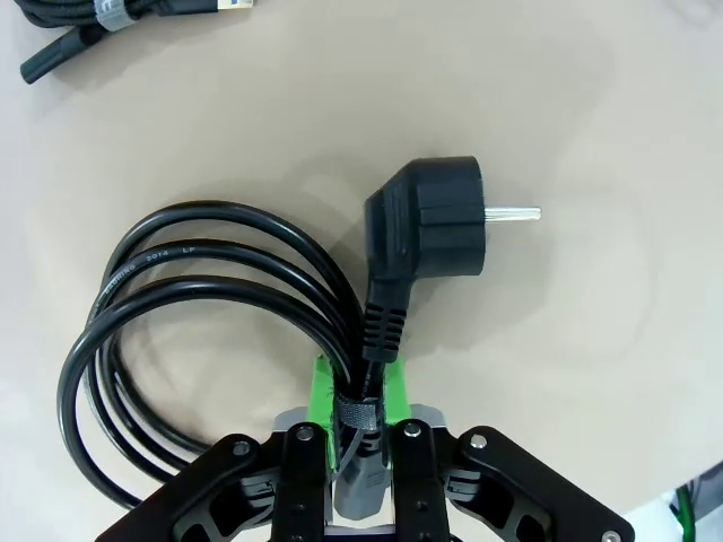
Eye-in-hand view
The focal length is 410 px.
How far does the camera sit from the spot at pixel x=298, y=210 (inches)?
Answer: ~5.5 inches
closer one? the spot at pixel x=191, y=472 / the spot at pixel x=98, y=116
Answer: The spot at pixel x=191, y=472
Any idea how far the spot at pixel x=298, y=210 is from the spot at pixel x=191, y=472 (inches)?
Answer: ~3.6 inches
How far do you reckon the spot at pixel x=507, y=256 is from the spot at pixel x=124, y=225 (inches)?
Answer: ~5.8 inches
How far does the spot at pixel x=507, y=256 lie from the point of view of this shot (inches)?
Answer: ~5.9 inches
